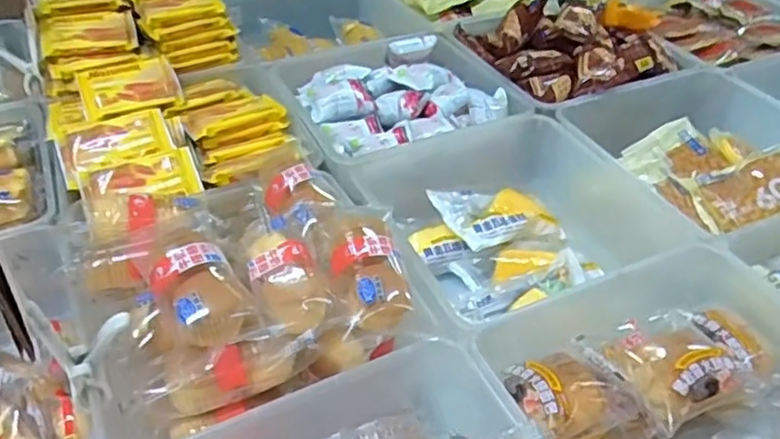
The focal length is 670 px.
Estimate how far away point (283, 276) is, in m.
0.575
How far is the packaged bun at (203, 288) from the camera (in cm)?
56.6
